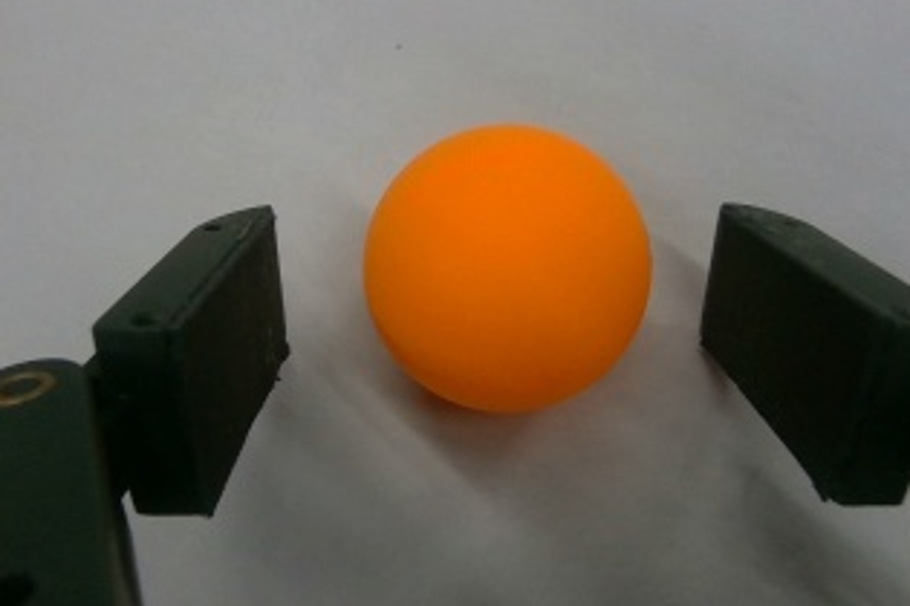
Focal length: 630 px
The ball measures 37 millimeters across.
